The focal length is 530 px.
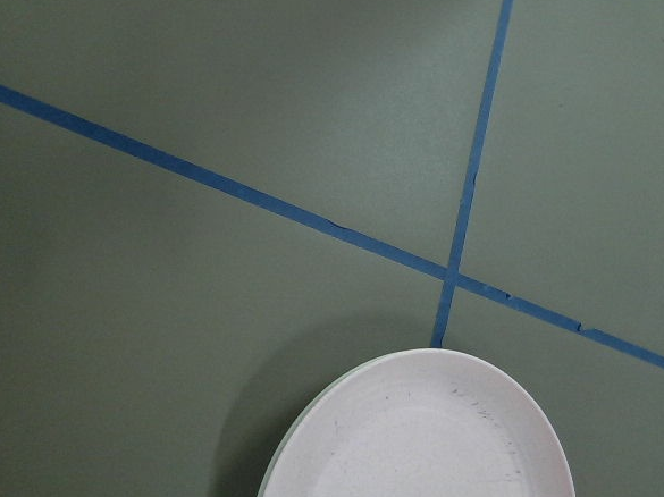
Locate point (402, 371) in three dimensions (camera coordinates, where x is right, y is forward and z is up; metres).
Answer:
(0.044, 0.334, -0.078)

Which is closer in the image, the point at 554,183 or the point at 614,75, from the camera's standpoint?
the point at 554,183

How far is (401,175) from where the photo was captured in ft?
1.30

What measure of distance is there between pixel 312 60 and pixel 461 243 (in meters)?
0.18

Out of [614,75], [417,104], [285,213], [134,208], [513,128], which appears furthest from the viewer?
[614,75]

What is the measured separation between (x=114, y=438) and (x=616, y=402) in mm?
384

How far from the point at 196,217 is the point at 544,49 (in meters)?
0.35

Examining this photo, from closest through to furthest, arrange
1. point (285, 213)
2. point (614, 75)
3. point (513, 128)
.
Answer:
1. point (285, 213)
2. point (513, 128)
3. point (614, 75)

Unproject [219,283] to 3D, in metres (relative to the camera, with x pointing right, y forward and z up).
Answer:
(-0.071, 0.333, -0.022)

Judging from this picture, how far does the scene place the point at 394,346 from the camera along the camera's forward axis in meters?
0.37

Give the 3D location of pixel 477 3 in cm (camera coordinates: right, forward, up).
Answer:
(12.5, 45.5, 21.0)

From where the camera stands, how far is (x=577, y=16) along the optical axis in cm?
49.7

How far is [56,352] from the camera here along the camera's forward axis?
294 mm

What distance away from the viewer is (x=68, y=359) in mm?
296

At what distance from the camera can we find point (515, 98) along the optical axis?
1.486 ft

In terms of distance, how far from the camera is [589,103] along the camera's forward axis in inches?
19.04

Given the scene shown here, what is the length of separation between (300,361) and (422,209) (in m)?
0.15

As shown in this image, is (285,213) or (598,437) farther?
(598,437)

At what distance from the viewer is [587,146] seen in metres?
0.47

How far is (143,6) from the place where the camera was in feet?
1.15

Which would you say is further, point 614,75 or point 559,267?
point 614,75

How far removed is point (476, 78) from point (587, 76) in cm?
12.5

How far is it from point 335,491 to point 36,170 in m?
0.26
